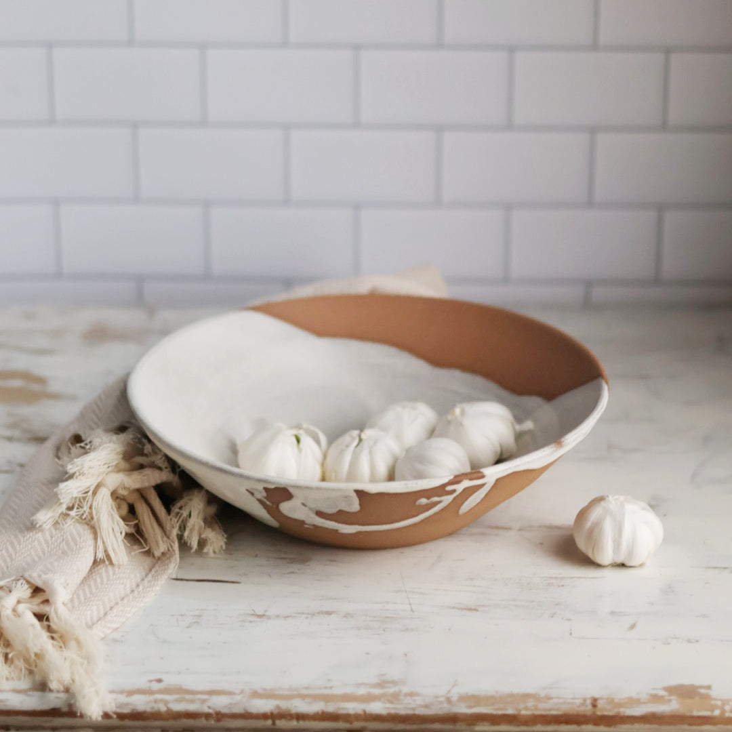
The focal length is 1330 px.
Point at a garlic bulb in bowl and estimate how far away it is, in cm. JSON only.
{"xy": [482, 431], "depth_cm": 78.1}
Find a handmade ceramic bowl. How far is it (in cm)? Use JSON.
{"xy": [289, 360], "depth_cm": 90.6}
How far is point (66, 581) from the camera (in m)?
0.68
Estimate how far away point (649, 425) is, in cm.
90.8
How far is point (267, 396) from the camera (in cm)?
87.7
